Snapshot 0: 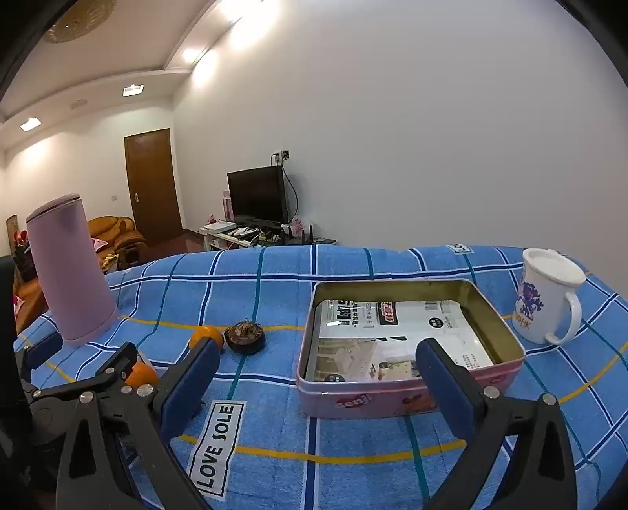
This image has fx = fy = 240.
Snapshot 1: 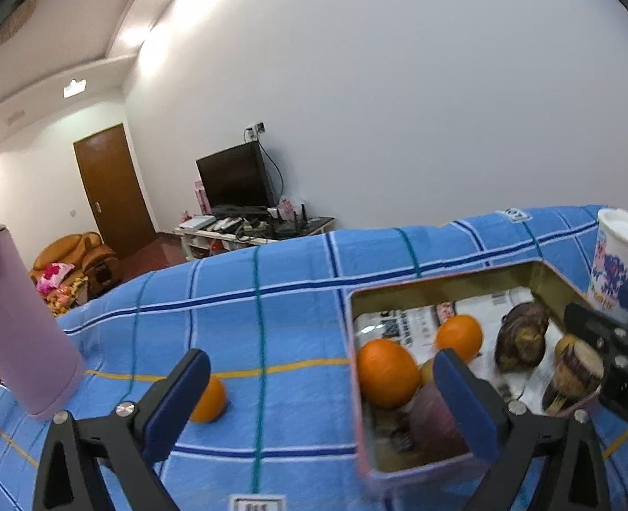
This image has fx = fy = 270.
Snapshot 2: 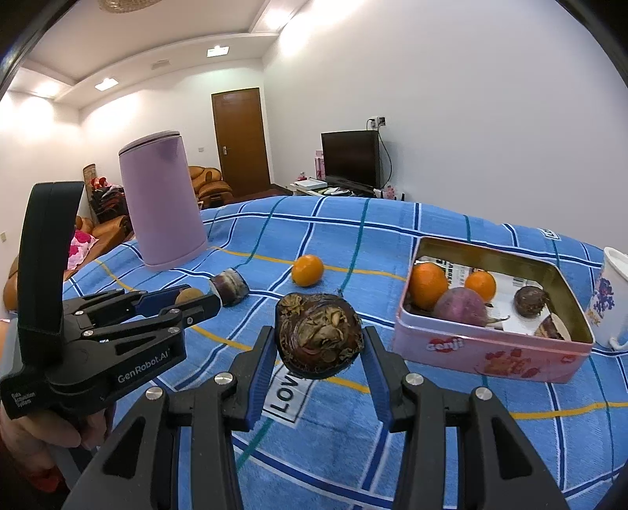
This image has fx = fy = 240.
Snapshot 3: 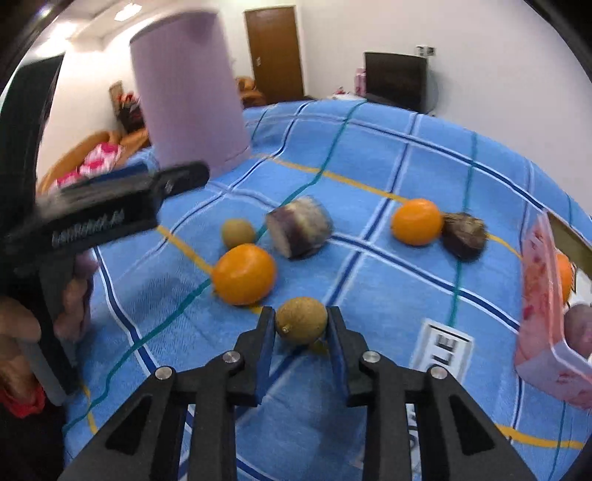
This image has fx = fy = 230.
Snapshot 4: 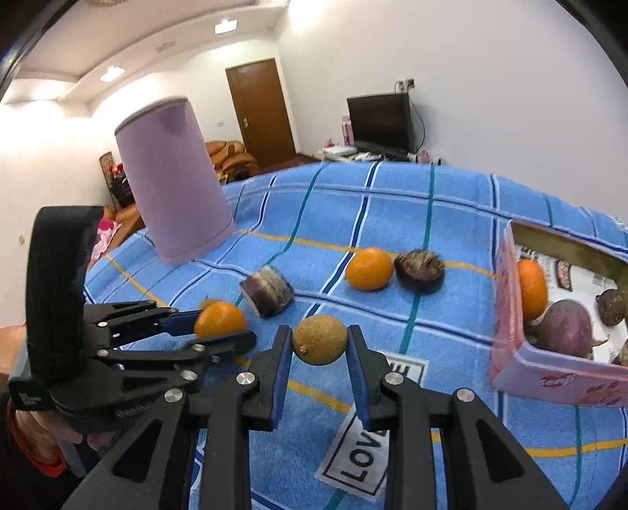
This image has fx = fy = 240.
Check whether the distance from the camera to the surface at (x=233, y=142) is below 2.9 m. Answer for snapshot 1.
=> Yes.
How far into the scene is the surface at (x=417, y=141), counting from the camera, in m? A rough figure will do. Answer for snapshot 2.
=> Approx. 1.3 m.
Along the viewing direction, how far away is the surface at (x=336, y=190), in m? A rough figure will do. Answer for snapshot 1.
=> Approx. 1.5 m.
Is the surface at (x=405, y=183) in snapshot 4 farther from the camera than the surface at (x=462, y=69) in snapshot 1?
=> No.
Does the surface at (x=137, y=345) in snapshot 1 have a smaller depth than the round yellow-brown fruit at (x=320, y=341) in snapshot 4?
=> No.
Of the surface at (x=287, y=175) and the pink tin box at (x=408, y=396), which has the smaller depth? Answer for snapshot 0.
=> The pink tin box at (x=408, y=396).
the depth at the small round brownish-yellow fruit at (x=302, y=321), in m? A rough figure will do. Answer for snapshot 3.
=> Approx. 0.1 m.
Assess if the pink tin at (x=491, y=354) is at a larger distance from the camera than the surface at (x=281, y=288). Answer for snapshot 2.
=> No.
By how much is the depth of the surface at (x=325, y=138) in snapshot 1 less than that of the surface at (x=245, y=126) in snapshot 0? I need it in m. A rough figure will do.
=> 0.5 m.
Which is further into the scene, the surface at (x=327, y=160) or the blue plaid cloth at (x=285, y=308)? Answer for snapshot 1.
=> The surface at (x=327, y=160).
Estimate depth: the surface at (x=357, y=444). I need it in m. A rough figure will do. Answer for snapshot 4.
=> Approx. 0.1 m.
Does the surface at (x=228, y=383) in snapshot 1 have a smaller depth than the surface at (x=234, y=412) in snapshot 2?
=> No.
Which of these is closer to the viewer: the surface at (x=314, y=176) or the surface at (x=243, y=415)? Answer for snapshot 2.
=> The surface at (x=243, y=415).
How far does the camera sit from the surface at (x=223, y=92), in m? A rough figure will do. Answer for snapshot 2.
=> Approx. 3.2 m.
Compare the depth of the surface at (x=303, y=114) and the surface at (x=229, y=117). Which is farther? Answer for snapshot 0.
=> The surface at (x=229, y=117).
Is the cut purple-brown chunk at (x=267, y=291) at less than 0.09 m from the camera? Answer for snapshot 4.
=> No.
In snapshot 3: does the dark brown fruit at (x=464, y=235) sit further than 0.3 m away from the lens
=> No.
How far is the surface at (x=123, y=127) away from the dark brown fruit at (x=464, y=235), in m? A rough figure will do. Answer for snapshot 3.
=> Approx. 3.8 m.
